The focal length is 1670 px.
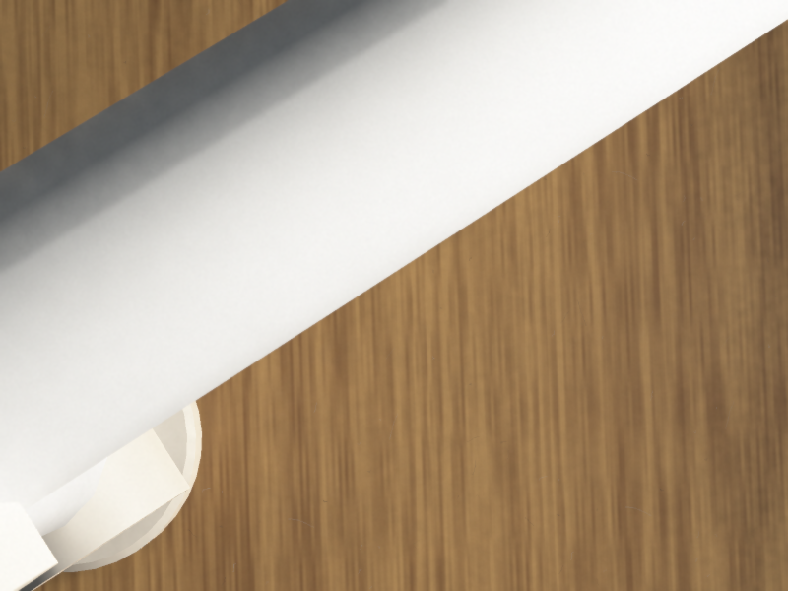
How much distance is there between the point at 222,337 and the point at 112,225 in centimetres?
4.0

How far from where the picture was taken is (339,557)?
0.889 metres

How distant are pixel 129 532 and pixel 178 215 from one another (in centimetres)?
47.6

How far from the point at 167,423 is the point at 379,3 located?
466 mm

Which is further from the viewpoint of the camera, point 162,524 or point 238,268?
point 162,524

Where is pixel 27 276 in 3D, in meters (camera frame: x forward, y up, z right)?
(0.400, 0.005, -0.088)

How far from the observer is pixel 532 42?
0.428 meters

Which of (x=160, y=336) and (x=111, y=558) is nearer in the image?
(x=160, y=336)

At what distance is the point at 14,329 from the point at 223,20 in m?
0.528

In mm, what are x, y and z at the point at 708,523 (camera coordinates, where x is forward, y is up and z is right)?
(890, -122, 168)

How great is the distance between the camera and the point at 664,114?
0.900m

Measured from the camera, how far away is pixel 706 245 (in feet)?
2.942

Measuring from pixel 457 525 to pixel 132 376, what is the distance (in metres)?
0.499

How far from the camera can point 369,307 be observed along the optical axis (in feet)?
2.936

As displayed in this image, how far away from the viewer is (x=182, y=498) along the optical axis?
861 mm

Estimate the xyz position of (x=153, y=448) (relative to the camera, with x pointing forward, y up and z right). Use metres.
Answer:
(0.775, -0.071, -0.112)

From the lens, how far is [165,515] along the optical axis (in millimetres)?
856

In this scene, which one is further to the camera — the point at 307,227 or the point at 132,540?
the point at 132,540

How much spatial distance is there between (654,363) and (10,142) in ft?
1.201

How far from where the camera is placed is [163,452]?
782 mm

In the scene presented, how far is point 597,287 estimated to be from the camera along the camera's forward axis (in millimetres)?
896
